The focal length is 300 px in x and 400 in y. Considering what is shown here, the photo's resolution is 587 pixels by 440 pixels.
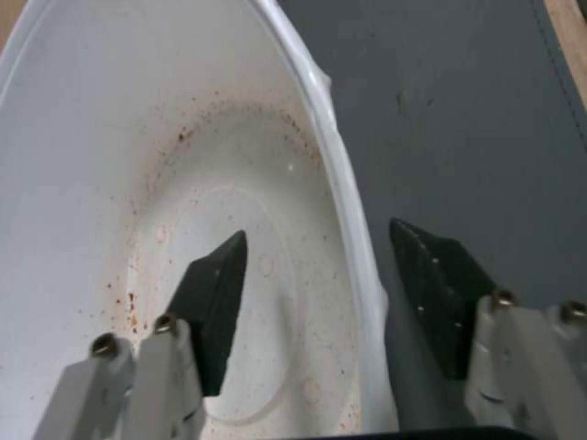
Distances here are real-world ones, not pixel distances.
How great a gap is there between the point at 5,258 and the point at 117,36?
0.444 ft

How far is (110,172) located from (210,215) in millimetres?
80

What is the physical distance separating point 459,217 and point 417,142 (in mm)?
37

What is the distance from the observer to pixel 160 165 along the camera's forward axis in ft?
0.697

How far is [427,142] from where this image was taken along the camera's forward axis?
16.1 centimetres

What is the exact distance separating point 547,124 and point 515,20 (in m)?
0.042

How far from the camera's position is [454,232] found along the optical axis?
0.156 metres

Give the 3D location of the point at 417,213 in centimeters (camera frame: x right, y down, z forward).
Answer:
(6.8, -0.3, 16.3)

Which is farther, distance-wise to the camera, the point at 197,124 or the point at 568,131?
the point at 197,124

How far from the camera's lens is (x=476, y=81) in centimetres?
15.3

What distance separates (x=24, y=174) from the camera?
19.9 cm

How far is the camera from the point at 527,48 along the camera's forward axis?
144 millimetres

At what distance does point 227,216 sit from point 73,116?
11.6 centimetres

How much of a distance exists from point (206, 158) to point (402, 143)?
0.412 feet

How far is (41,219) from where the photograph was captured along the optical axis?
206 millimetres

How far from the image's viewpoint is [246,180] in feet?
0.637

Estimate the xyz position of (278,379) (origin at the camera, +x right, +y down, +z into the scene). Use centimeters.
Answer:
(-1.0, 7.6, 18.8)

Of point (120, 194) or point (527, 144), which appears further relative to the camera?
point (120, 194)

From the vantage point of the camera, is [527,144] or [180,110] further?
[180,110]

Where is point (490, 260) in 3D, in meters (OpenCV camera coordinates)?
(0.100, 0.015, 0.150)

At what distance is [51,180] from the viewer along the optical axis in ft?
0.674
